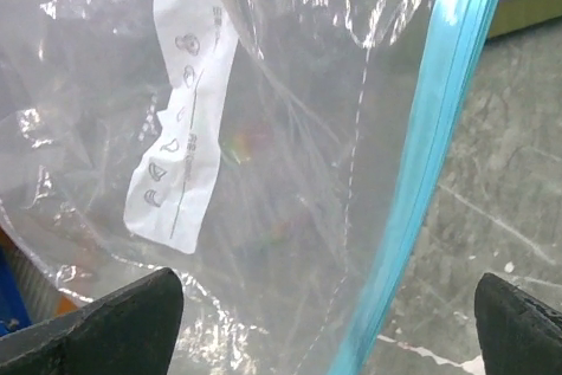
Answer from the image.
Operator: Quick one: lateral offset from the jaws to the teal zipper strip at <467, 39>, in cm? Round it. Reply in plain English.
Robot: Lining my fingers up with the teal zipper strip at <467, 39> takes a sideways move of 4 cm to the right.
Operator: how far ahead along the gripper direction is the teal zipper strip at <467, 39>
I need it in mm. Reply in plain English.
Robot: Projected onto the approach axis, the distance from the fingertips to the teal zipper strip at <467, 39> comes to 40 mm.
